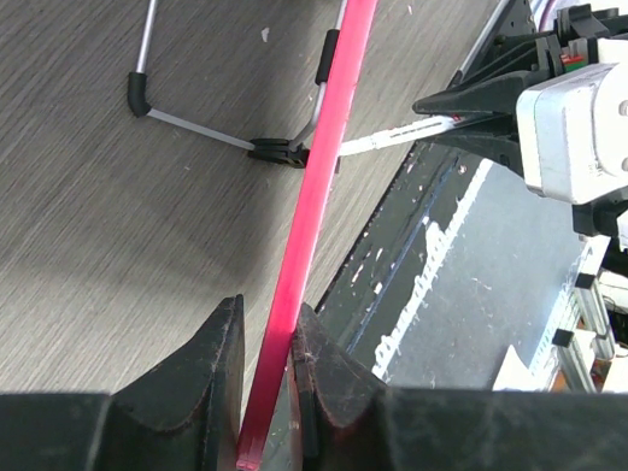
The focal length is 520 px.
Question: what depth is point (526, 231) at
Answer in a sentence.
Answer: The estimated depth of point (526, 231) from the camera is 742 millimeters.

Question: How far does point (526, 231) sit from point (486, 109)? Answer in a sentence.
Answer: The Euclidean distance from point (486, 109) to point (526, 231) measures 503 millimeters.

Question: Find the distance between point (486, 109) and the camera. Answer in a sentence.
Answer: In camera coordinates, point (486, 109) has a depth of 285 millimeters.

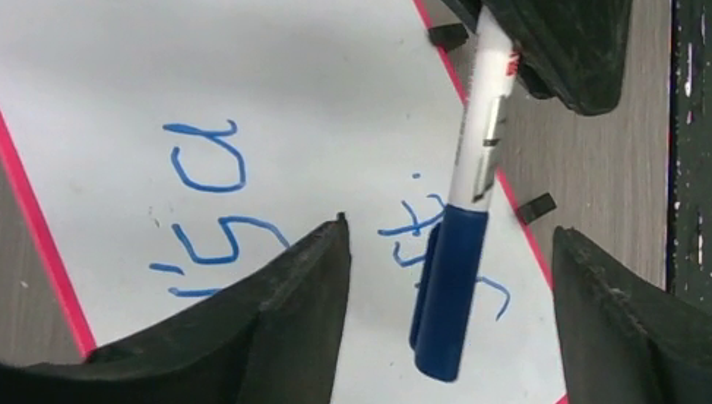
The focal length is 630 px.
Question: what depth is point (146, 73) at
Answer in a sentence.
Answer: The estimated depth of point (146, 73) from the camera is 329 millimeters.

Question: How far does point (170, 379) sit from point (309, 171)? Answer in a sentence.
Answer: The Euclidean distance from point (309, 171) to point (170, 379) measures 296 millimeters.

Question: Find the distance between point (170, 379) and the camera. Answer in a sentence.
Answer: In camera coordinates, point (170, 379) has a depth of 65 millimeters.

